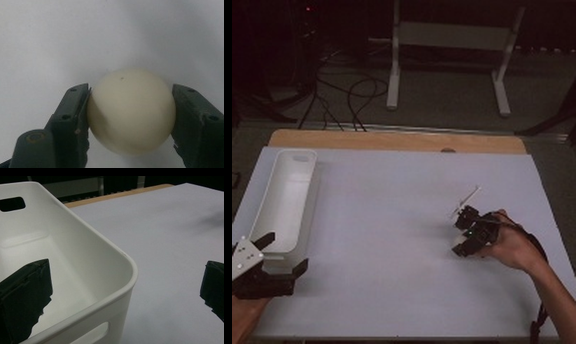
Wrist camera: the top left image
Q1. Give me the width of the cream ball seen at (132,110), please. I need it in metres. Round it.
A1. The cream ball seen at (132,110): about 0.03 metres.

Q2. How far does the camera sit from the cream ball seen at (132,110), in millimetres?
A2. About 74 millimetres from the camera.

